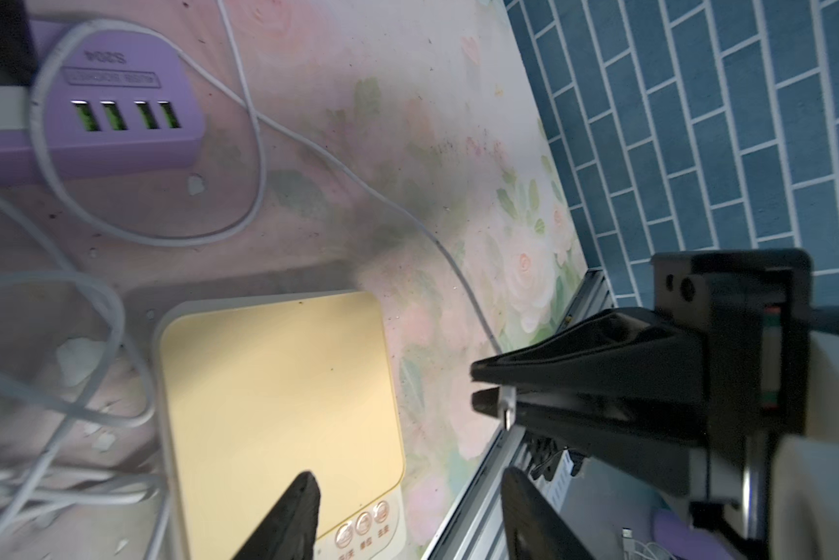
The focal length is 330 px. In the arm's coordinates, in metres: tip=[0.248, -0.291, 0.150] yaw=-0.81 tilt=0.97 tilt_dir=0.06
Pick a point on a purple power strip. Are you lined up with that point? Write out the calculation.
Purple power strip: pixel (121, 74)
Going straight down, the gripper lands at: (273, 426)
Offset right in the image: about -0.079 m
Offset up in the image: about 0.152 m
Image right, in the arm's axes = (cos(yaw), sin(yaw)) = (cos(-0.81), sin(-0.81)) = (0.689, -0.724)
Image up, in the arm's axes = (-sin(yaw), cos(yaw)) = (0.724, 0.689)
Move = offset right * image right + offset up * image up = -0.079 * (0.689, -0.724) + 0.152 * (0.724, 0.689) = (0.056, 0.162) m
Goal = tip + move = (0.248, -0.291) + (0.056, 0.162) = (0.304, -0.129) m
Distance to move = sqrt(0.056^2 + 0.162^2) = 0.171 m
Lined up (within 0.02 m)? 0.171 >= 0.02, so no
